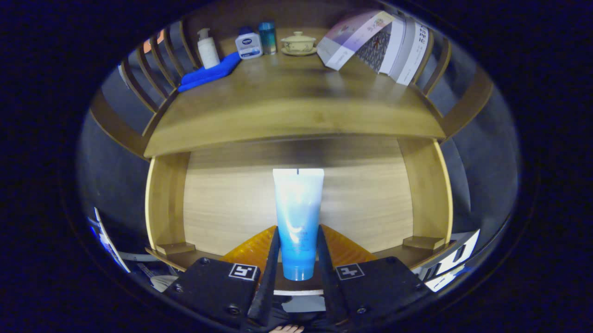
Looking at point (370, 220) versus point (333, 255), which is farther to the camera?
point (370, 220)

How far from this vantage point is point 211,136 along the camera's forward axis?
0.16 metres

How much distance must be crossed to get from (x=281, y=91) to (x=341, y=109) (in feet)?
0.30

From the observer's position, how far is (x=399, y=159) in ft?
0.82

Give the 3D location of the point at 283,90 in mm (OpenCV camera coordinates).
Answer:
(-25, -131, 188)

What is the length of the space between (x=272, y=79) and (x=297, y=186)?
212 millimetres

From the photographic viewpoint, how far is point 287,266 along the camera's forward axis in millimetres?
115

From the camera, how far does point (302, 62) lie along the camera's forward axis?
0.23m

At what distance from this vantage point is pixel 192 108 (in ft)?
0.60

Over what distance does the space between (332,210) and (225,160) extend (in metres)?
0.21

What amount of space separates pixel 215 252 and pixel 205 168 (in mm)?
186

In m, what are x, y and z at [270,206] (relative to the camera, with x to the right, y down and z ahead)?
(-0.047, 0.068, 0.223)

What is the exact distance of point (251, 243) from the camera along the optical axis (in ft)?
0.32

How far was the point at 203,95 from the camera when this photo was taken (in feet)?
0.65

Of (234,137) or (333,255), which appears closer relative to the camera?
(333,255)

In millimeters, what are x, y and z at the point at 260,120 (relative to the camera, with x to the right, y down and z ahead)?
(-48, -67, 165)

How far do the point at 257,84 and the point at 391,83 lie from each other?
0.853 ft

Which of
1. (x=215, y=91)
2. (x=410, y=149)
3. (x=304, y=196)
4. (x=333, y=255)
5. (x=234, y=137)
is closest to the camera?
(x=333, y=255)

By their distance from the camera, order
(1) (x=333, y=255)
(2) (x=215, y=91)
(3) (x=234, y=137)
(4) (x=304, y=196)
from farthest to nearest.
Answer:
(2) (x=215, y=91), (3) (x=234, y=137), (4) (x=304, y=196), (1) (x=333, y=255)

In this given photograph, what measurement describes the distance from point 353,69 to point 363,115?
172 mm

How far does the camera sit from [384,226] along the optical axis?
8.17 inches

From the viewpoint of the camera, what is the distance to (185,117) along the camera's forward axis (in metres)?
0.18

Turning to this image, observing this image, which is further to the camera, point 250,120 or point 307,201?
point 250,120
